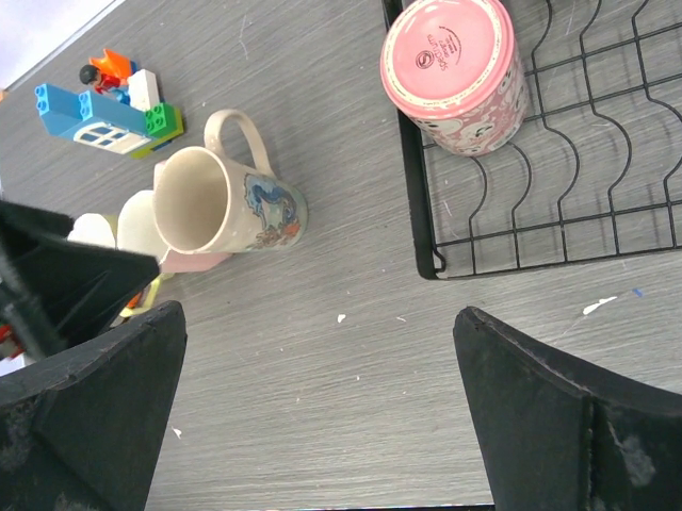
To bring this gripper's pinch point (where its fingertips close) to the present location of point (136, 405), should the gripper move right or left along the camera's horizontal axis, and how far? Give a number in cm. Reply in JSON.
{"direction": "left", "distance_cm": 4.2}

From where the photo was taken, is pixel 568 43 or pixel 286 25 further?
pixel 286 25

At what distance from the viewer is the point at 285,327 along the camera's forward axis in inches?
19.98

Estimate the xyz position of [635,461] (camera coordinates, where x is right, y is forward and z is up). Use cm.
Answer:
(4.1, 6.4, -2.8)

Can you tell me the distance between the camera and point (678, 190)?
35.3 cm

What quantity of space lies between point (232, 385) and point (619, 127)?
46.3 cm

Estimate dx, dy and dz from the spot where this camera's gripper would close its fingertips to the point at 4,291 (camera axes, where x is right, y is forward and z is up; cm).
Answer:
(-13.9, 4.5, 0.4)

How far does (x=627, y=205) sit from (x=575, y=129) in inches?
2.95

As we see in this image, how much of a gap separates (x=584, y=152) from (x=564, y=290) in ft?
0.375

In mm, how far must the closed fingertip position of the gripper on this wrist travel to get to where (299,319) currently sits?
356

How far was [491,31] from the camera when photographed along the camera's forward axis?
28.0 cm

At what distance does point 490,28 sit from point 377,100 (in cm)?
19.5

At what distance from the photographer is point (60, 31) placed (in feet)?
2.302

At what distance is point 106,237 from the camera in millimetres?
483

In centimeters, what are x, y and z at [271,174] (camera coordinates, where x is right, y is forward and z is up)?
(-7.2, 47.5, 8.4)

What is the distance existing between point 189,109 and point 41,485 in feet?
1.893

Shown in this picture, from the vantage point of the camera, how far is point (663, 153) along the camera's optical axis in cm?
35.9

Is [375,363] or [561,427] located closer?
[561,427]

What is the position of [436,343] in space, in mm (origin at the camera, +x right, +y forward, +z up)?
(89, 433, -82)

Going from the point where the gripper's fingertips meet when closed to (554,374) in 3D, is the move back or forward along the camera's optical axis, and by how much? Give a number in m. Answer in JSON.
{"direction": "back", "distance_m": 0.060}

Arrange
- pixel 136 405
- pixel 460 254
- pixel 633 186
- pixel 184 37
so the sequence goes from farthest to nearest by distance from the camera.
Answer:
pixel 184 37 → pixel 460 254 → pixel 633 186 → pixel 136 405

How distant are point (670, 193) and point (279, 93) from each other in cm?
38.6

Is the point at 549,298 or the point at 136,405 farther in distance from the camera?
the point at 549,298

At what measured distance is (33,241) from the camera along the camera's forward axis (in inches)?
7.84

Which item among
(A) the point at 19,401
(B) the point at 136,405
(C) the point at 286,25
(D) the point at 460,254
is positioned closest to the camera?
(A) the point at 19,401

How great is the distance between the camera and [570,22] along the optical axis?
39.1 centimetres

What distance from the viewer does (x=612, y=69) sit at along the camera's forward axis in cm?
37.6
